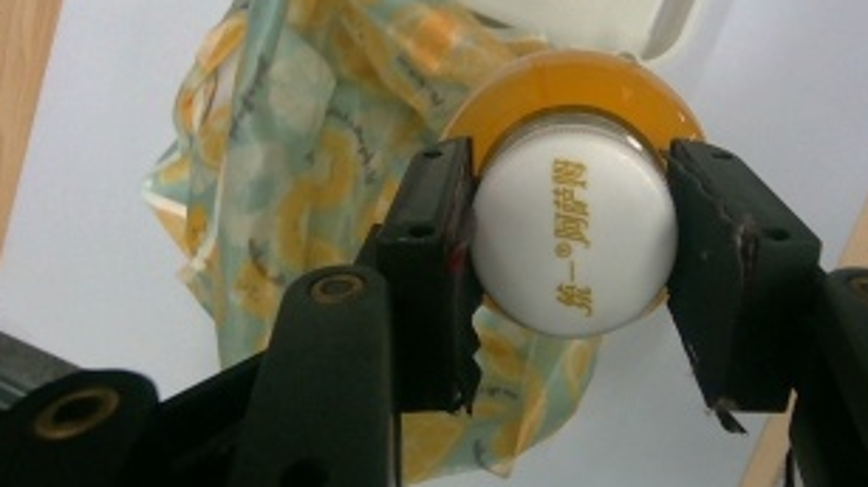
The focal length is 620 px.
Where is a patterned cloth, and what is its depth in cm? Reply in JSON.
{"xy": [295, 63], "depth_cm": 26.4}
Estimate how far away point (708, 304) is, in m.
0.085
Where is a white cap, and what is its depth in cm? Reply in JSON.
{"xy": [575, 239], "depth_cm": 9.3}
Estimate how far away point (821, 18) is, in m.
0.328
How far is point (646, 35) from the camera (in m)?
0.339
